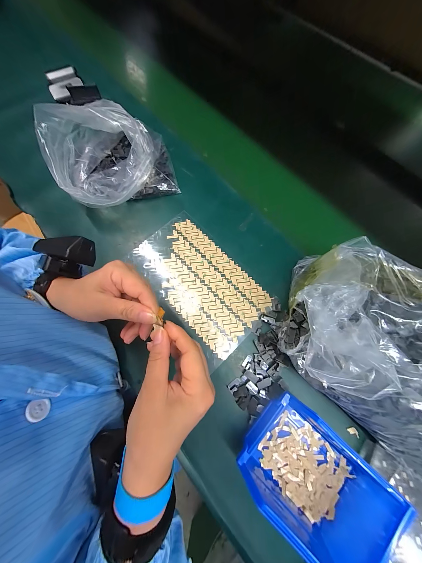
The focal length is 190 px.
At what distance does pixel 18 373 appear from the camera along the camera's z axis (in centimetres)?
15.0

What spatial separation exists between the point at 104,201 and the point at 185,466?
417 millimetres

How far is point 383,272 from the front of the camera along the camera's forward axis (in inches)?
9.08

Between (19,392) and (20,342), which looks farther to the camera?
(20,342)

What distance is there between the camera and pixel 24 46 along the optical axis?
48.8cm

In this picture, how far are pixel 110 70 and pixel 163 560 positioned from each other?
919 mm

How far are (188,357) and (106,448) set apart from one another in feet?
0.446

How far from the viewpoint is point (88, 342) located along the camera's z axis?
0.230 meters

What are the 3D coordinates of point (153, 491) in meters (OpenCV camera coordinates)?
(-0.045, 0.163, 0.144)

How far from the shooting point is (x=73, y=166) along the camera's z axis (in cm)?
34.4

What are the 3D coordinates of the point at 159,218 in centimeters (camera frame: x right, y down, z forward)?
(-10.4, -12.7, 37.2)

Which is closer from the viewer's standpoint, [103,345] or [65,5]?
[103,345]

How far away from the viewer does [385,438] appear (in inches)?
8.31

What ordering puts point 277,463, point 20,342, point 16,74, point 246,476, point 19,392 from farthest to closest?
point 16,74 > point 277,463 > point 246,476 > point 20,342 > point 19,392

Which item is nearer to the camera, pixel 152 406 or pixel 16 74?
pixel 152 406

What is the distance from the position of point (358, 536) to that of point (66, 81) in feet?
2.967

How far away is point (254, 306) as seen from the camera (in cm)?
31.2

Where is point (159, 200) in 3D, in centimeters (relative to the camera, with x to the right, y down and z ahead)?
(-10.5, -16.6, 38.0)

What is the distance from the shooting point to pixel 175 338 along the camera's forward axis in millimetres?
174

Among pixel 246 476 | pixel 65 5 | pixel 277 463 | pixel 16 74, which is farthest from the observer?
pixel 65 5

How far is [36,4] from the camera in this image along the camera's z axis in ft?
1.901

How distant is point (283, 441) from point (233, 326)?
0.166 metres

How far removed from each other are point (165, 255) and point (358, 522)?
424 mm
